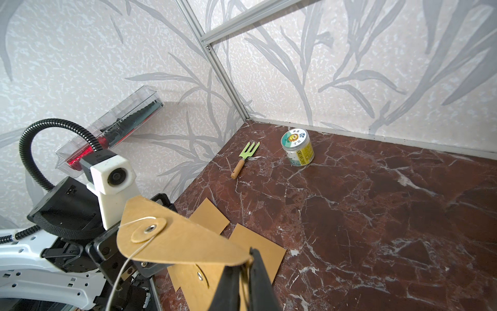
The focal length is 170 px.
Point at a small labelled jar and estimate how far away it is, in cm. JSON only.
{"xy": [295, 140], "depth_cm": 52.7}
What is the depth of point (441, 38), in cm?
31.8
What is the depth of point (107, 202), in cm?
20.1
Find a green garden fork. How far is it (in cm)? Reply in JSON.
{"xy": [247, 152], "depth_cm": 73.5}
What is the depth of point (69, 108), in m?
0.563
